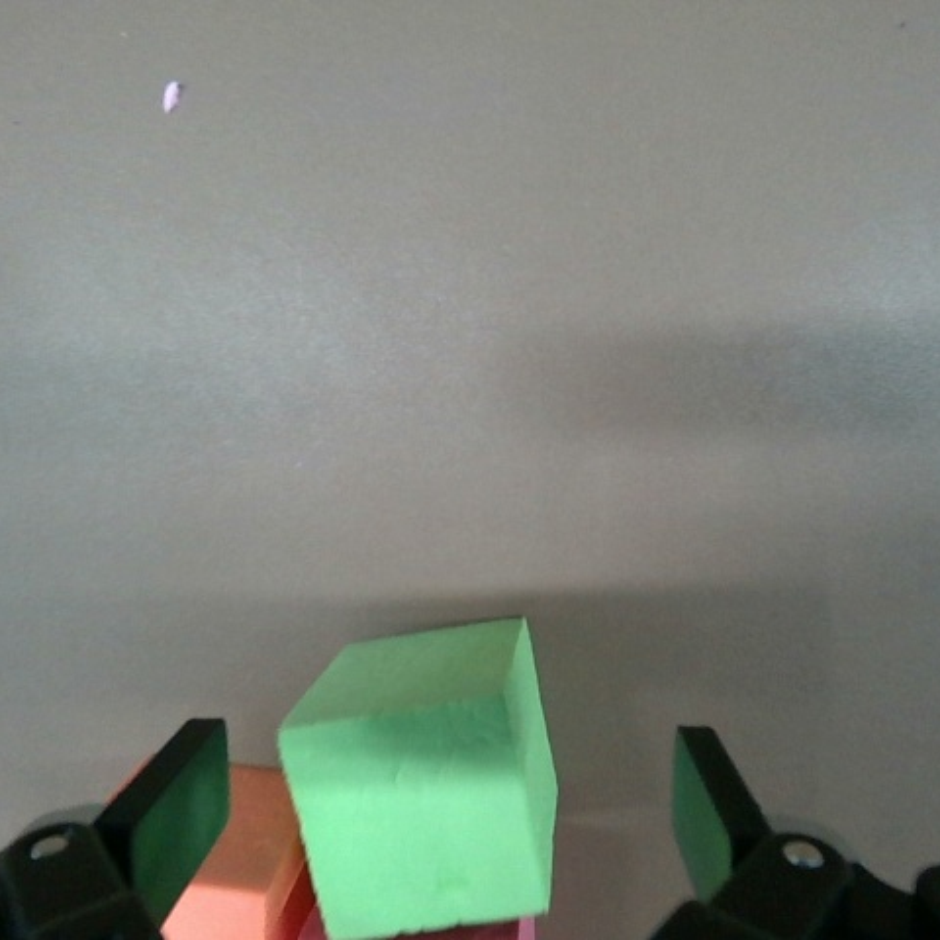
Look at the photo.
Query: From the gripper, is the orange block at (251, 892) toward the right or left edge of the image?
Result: left
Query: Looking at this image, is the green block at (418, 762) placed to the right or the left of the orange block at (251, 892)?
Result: right
